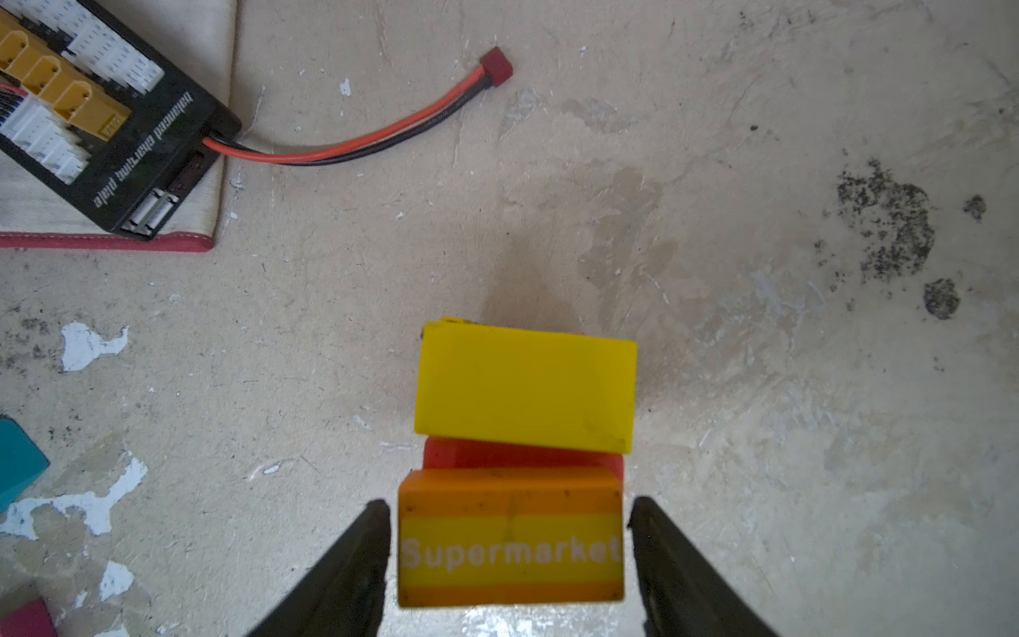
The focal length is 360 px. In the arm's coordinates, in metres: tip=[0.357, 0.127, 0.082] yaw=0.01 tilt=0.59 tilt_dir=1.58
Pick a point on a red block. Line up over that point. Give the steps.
Red block: at (524, 455)
Going straight down, the gripper lands at: (504, 521)
Error right in the picture ≈ 0.005 m
Error up in the picture ≈ 0.015 m
Picture right, in the arm's axes = (cos(yaw), sin(yaw)) = (cos(0.01), sin(0.01)) = (1.000, 0.010)
Picture up, in the arm's axes = (-sin(yaw), cos(yaw)) = (-0.010, 1.000)
Move = error right * picture right + error up * picture up = 0.005 * (1.000, 0.010) + 0.015 * (-0.010, 1.000) = (0.005, 0.015) m
Target = tip + move = (0.357, 0.127) + (0.005, 0.015) = (0.362, 0.142) m
Distance to move = sqrt(0.005^2 + 0.015^2) = 0.016 m
Lined up to begin with (within 0.02 m)? 0.016 < 0.02, so yes
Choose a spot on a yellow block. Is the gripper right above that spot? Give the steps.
Yellow block: at (524, 386)
Going straight down, the gripper lands at: (504, 521)
Error right in the picture ≈ 0.005 m
Error up in the picture ≈ 0.033 m
Picture right, in the arm's axes = (cos(yaw), sin(yaw)) = (cos(0.01), sin(0.01)) = (1.000, 0.010)
Picture up, in the arm's axes = (-sin(yaw), cos(yaw)) = (-0.010, 1.000)
Move = error right * picture right + error up * picture up = 0.005 * (1.000, 0.010) + 0.033 * (-0.010, 1.000) = (0.005, 0.033) m
Target = tip + move = (0.357, 0.127) + (0.005, 0.033) = (0.362, 0.160) m
Distance to move = sqrt(0.005^2 + 0.033^2) = 0.033 m
Lined up (within 0.02 m)? 0.033 >= 0.02, so no
